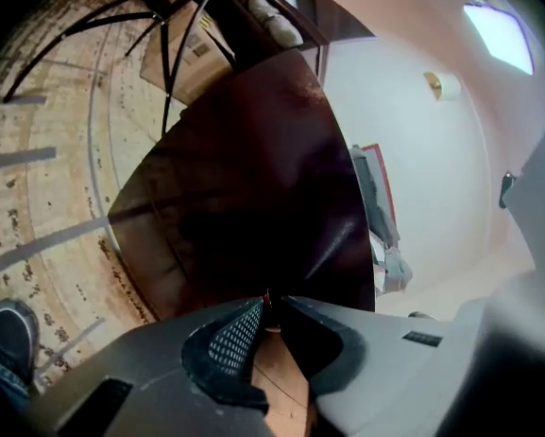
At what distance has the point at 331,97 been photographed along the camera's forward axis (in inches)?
28.55

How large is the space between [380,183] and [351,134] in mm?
342

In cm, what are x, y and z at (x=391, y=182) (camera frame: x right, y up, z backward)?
(74.9, 23.5, -75.1)

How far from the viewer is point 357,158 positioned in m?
0.461

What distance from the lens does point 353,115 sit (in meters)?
0.719

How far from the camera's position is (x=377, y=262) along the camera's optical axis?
1.556 ft

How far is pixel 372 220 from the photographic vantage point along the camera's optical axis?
1.747 ft

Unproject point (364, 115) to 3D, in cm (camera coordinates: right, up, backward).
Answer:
(56.8, 63.8, -70.2)

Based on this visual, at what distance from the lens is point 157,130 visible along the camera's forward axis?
395 mm

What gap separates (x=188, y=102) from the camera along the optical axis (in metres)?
0.518

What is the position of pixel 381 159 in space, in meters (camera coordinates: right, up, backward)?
(0.655, 0.361, -0.723)

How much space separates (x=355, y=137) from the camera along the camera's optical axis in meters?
0.748

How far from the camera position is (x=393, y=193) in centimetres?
76.2
